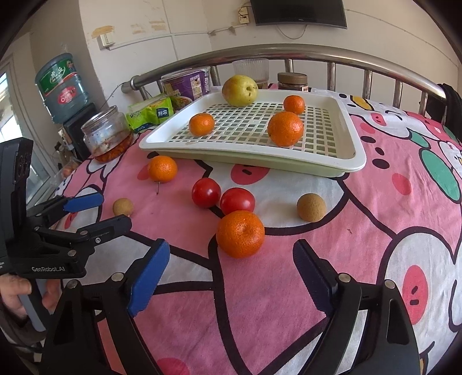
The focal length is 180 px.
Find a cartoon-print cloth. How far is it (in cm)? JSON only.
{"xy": [220, 314], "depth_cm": 10.8}
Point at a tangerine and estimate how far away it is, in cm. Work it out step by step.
Position in the image: (241, 231)
Endpoints: (216, 234), (264, 234)
Apparent size = 264 - 216 = 48 px
Actual size ~ 3.6 cm
Depth = focal length * actual size / apparent size = 180 * 3.6 / 48 = 13.5 cm
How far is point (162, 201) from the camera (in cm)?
20.0
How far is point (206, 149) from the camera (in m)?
0.19
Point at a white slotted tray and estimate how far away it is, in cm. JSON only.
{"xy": [329, 148], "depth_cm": 20.0}
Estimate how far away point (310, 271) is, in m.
0.08
